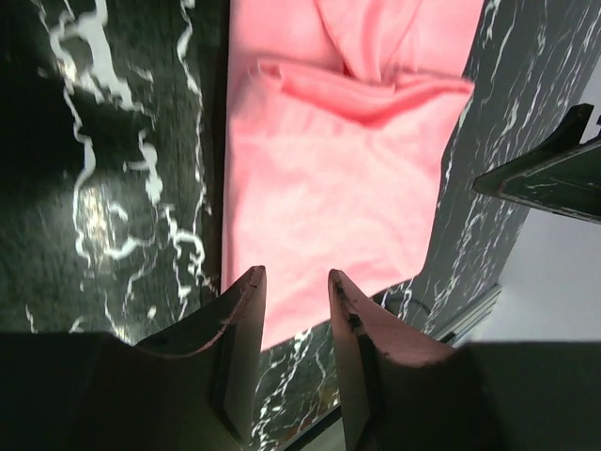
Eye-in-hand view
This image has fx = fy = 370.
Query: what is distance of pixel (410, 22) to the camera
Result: 23.2 centimeters
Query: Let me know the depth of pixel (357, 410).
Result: 8.7 centimeters
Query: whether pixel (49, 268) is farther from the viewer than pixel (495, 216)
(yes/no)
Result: No
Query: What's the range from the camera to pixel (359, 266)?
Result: 31.7 centimeters
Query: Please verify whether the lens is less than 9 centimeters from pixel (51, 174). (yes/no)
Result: No
